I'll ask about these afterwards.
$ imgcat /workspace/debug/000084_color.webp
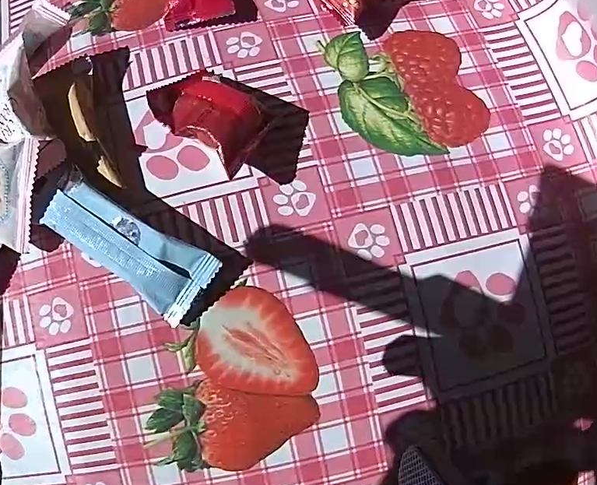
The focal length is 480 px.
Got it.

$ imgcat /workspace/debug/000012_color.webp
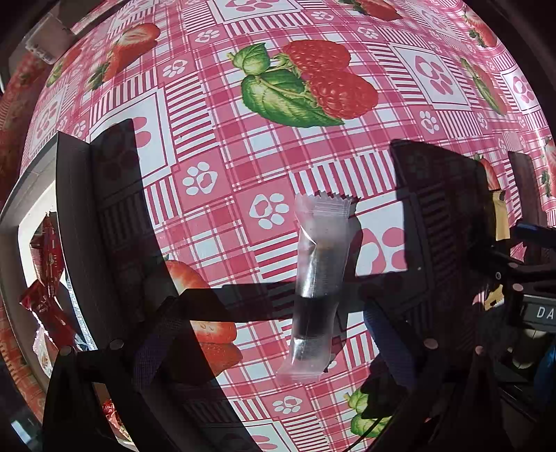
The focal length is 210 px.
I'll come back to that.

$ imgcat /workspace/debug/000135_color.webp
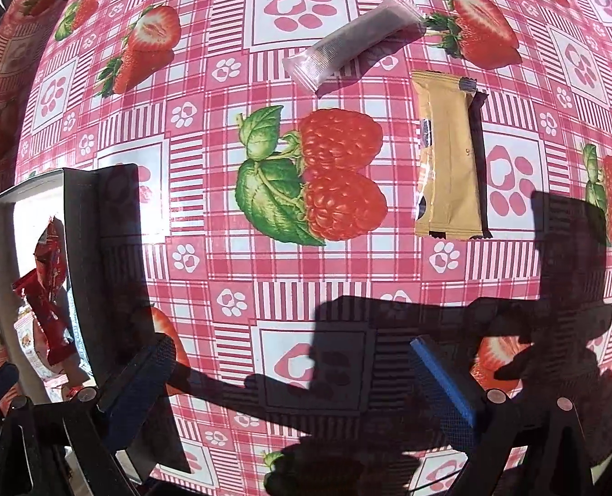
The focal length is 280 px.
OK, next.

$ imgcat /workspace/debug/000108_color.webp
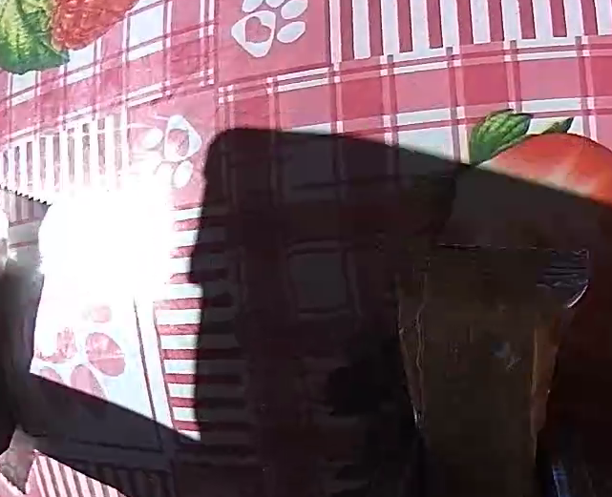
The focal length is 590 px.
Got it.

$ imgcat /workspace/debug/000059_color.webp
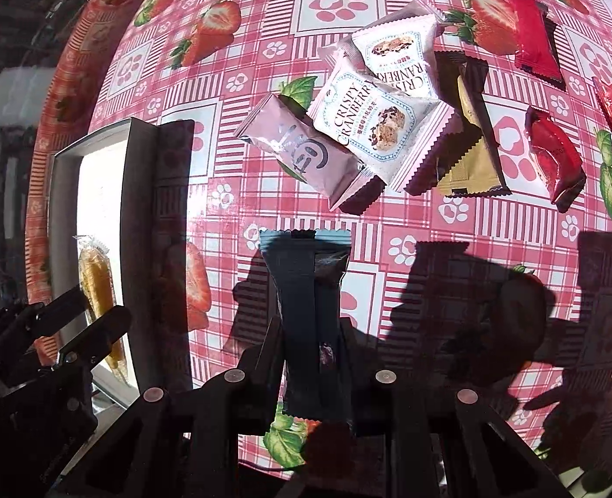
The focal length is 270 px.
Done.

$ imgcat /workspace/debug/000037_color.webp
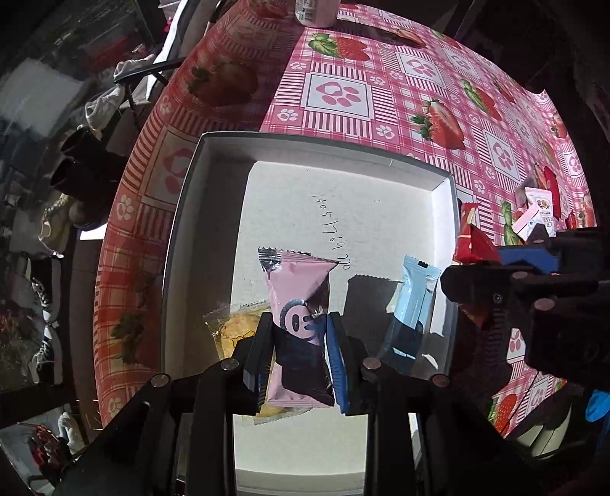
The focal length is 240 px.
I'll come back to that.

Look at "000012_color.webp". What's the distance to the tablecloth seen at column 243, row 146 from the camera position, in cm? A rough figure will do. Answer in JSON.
{"result_cm": 19}
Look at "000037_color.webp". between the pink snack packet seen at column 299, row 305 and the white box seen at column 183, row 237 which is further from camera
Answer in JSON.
{"result": "white box"}
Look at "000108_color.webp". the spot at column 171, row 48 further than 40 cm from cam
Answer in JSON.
{"result": false}
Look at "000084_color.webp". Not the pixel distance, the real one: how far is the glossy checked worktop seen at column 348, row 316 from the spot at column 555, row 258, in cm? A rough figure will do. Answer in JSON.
{"result_cm": 13}
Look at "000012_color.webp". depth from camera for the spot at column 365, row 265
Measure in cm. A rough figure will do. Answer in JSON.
{"result_cm": 19}
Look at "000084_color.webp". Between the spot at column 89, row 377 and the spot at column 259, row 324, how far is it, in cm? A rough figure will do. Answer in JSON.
{"result_cm": 9}
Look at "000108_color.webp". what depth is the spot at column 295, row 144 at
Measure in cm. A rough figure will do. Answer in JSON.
{"result_cm": 14}
